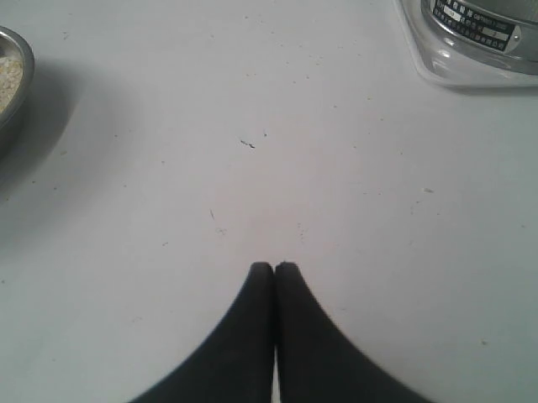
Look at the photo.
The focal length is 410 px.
> Tell me the sideways offset of the sieve located at (479, 13) relative to the end effector. Roughly is fine. Don't use digits.
Right by seven inches.
> Which way is the tray located at (455, 74) from the gripper, left or right?
Right.
> How far is the sieve located at (479, 13) in front of your fingers, counting only the direction they point? Roughly is fine. Don't use digits.
Eleven inches.
